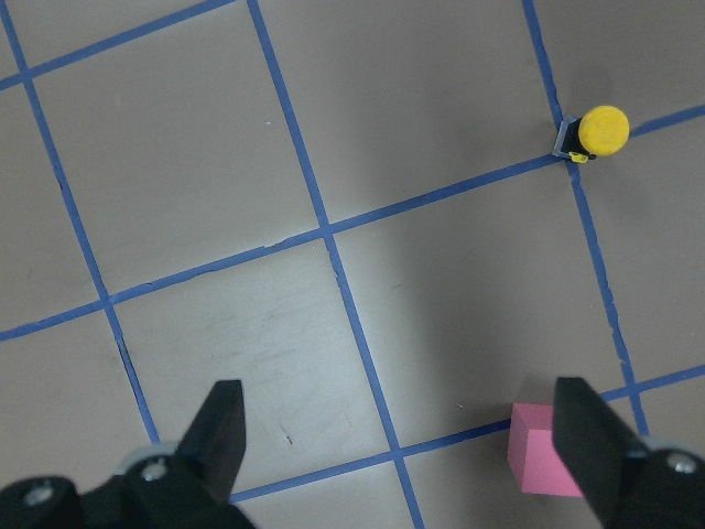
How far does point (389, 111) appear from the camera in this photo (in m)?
0.483

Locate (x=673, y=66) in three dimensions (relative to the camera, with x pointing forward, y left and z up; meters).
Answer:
(0.463, -0.282, 0.177)

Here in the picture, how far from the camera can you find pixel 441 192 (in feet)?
1.602

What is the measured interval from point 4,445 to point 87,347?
0.488 feet

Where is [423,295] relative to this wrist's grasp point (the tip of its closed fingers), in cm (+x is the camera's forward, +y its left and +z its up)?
(34.1, -4.9, 0.6)

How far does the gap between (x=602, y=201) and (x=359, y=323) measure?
0.256 metres

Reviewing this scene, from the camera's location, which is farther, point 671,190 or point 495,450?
point 495,450

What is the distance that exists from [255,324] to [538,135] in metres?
0.327

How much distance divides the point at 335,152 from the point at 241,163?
91 millimetres

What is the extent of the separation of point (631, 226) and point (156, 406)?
50.1 centimetres

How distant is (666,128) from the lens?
1.541 feet

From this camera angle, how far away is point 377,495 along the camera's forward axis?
0.526 meters

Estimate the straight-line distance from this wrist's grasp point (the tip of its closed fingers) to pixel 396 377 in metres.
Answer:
0.361

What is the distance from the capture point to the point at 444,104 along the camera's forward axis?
479 mm

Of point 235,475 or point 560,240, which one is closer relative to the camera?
point 235,475

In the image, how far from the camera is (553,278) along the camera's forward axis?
1.610 feet

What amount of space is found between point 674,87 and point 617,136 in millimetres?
122

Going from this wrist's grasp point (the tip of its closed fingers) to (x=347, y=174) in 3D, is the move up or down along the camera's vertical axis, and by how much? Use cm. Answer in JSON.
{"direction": "up", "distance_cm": 12.2}

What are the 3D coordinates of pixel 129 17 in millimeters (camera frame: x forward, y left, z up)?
(488, 221, 233)

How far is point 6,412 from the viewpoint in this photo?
0.543m

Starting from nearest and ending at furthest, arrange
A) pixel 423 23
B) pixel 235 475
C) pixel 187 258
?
pixel 235 475, pixel 423 23, pixel 187 258

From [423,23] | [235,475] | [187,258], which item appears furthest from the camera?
[187,258]

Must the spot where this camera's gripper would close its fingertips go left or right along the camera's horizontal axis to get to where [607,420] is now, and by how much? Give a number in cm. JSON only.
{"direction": "right", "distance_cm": 4.4}

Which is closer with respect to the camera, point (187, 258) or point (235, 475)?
point (235, 475)

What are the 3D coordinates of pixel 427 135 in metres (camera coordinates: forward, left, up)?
(0.483, -0.062, 0.120)

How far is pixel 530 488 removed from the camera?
1.477 ft

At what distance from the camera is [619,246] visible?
0.483 meters
